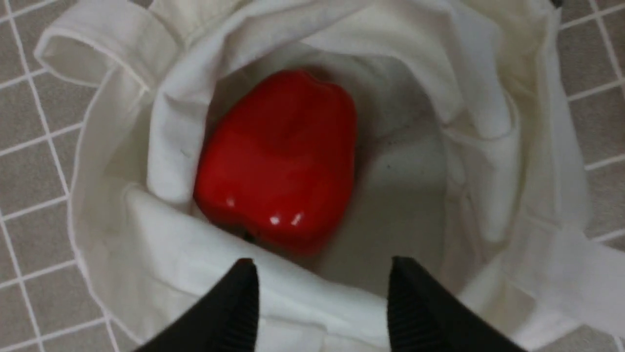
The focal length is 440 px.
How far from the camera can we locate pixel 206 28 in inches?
7.37

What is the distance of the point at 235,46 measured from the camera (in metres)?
0.183

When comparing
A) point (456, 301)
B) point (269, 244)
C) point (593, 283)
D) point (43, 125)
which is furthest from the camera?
point (43, 125)

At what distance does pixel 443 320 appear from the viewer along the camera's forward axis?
0.273 feet

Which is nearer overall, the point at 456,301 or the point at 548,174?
the point at 456,301

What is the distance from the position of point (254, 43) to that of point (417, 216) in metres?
0.133

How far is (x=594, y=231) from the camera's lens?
10.35 inches

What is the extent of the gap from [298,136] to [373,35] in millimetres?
55

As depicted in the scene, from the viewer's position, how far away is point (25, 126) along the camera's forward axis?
0.929 feet

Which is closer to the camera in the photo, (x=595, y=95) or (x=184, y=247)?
(x=184, y=247)

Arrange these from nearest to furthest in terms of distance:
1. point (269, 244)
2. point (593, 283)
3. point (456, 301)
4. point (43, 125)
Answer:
1. point (456, 301)
2. point (593, 283)
3. point (269, 244)
4. point (43, 125)

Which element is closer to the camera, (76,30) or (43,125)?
(76,30)

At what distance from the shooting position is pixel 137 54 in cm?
17.7

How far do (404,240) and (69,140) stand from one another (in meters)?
0.218

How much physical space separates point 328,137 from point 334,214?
36 mm

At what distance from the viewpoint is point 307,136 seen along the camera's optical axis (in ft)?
0.662

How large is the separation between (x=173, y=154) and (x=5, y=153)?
17.2 cm

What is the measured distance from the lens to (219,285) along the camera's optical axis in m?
0.098

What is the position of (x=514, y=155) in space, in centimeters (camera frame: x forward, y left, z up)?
(17.1, -7.7, 1.0)

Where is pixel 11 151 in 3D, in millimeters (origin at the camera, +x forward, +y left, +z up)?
(285, 195, 19)

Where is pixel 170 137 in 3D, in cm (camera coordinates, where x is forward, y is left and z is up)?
(18.1, 5.9, 1.8)

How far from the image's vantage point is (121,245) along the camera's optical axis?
0.190 meters

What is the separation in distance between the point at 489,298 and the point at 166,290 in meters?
0.134
